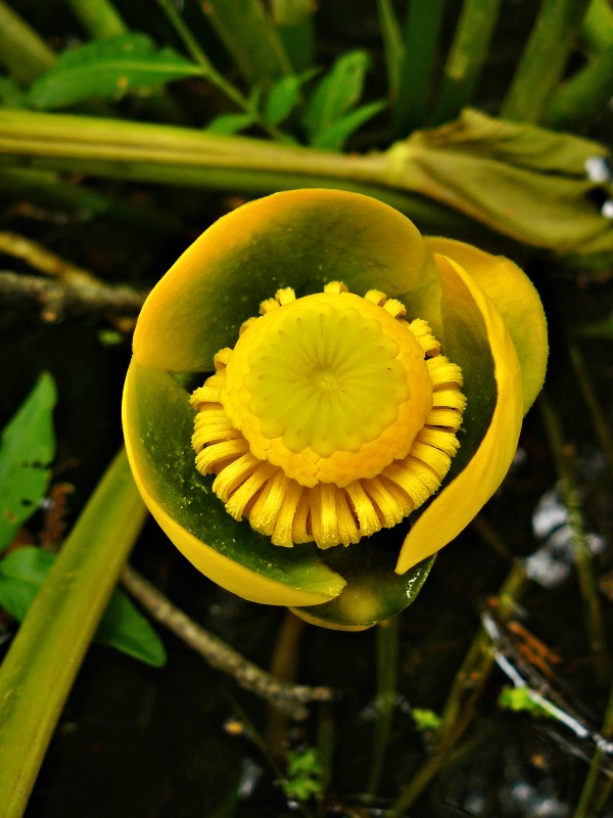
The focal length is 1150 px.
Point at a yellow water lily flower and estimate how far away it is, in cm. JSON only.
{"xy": [329, 399], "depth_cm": 10.9}
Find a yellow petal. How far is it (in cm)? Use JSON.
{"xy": [493, 440], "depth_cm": 10.0}
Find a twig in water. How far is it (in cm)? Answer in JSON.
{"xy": [224, 652], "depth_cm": 14.3}
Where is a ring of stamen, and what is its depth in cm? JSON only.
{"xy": [328, 417], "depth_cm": 10.8}
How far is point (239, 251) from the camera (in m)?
0.11
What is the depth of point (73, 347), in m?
0.17
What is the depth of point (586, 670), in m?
0.14
